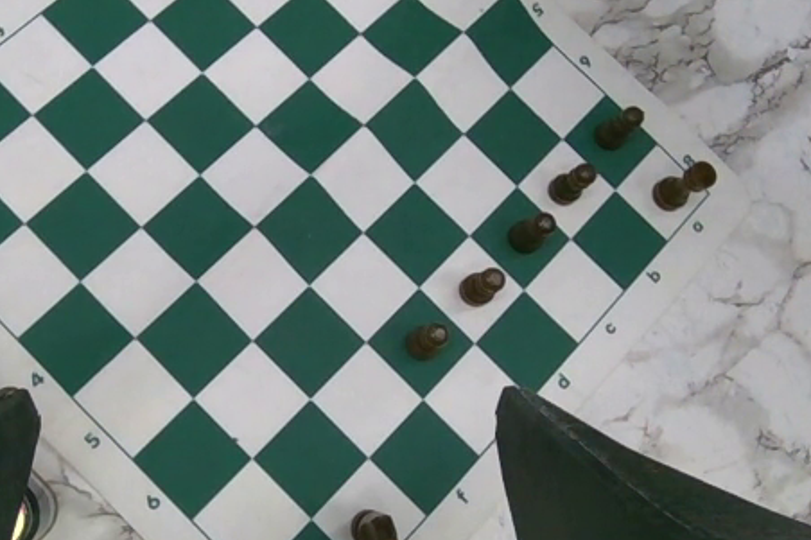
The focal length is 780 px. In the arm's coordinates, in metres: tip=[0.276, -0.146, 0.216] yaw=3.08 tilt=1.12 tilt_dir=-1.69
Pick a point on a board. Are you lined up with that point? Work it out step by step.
Board: pixel (180, 182)
Where the gripper would land if lowered straight down: (228, 461)
Offset right in the picture ≈ -0.025 m
Offset up in the picture ≈ 0.128 m
Picture right, in the arm's axes = (cos(yaw), sin(yaw)) = (cos(3.08), sin(3.08)) = (-0.998, 0.062)
Picture up, in the arm's axes = (-sin(yaw), cos(yaw)) = (-0.062, -0.998)
Move = offset right × picture right + offset up × picture up = -0.025 × (-0.998, 0.062) + 0.128 × (-0.062, -0.998) = (0.017, -0.129) m
New position = tip + move = (0.276, -0.146) + (0.017, -0.129) = (0.293, -0.275) m
Length of the move = √(0.017² + (-0.129)²) = 0.130 m
Lined up (within 0.02 m)? 0.130 ≥ 0.02, so no
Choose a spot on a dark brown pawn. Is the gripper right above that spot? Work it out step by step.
Dark brown pawn: pixel (671, 191)
Where the gripper would land if lowered straight down: (228, 461)
Offset right in the picture ≈ 0.216 m
Offset up in the picture ≈ 0.132 m
Picture right, in the arm's axes = (cos(yaw), sin(yaw)) = (cos(3.08), sin(3.08)) = (-0.998, 0.062)
Picture up, in the arm's axes = (-sin(yaw), cos(yaw)) = (-0.062, -0.998)
Move = offset right × picture right + offset up × picture up = 0.216 × (-0.998, 0.062) + 0.132 × (-0.062, -0.998) = (-0.224, -0.118) m
New position = tip + move = (0.276, -0.146) + (-0.224, -0.118) = (0.052, -0.264) m
Length of the move = √((-0.224)² + (-0.118)²) = 0.253 m
Lined up (within 0.02 m)? 0.253 ≥ 0.02, so no
